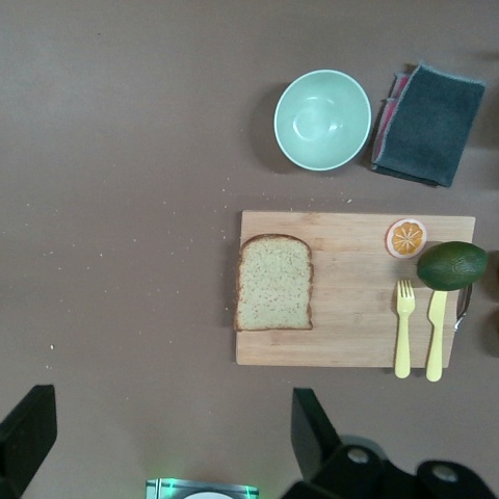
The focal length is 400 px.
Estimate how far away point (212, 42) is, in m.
0.525
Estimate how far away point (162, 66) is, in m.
0.532
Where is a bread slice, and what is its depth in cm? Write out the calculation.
Position in the image: (274, 280)
Endpoints: (273, 328), (275, 234)
Apparent size = sqrt((275 - 273)^2 + (328 - 234)^2) = 94 px
Physical size: about 14.4 cm
Depth = focal length * physical size / apparent size = 400 * 14.4 / 94 = 61.3 cm
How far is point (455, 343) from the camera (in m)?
0.619
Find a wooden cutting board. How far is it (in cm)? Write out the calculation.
Position in the image: (352, 301)
Endpoints: (353, 366), (357, 214)
Apparent size = sqrt((357 - 353)^2 + (366 - 214)^2) = 152 px
Physical size: about 23.5 cm
Depth = focal length * physical size / apparent size = 400 * 23.5 / 152 = 61.8 cm
